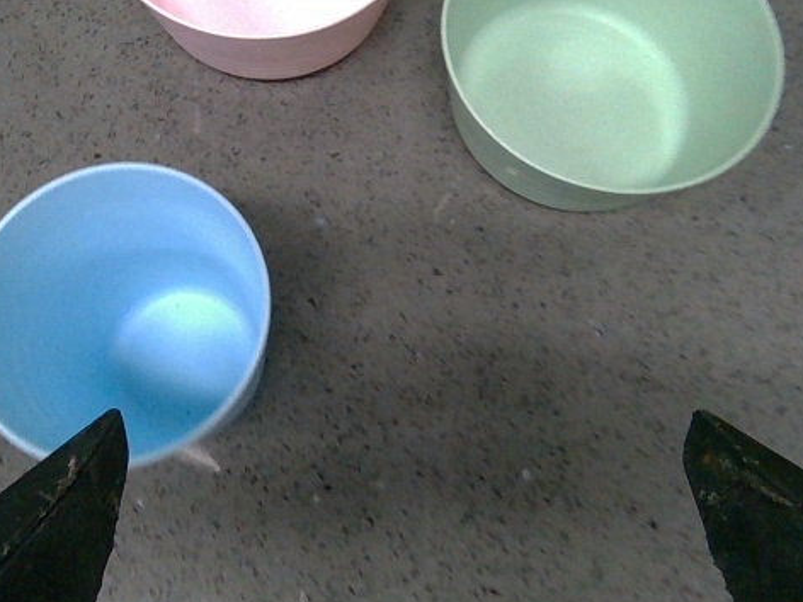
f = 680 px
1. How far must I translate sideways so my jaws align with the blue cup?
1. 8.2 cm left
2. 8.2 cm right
1. 8.2 cm left
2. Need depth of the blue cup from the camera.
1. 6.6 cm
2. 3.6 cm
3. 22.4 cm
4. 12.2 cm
3. 22.4 cm
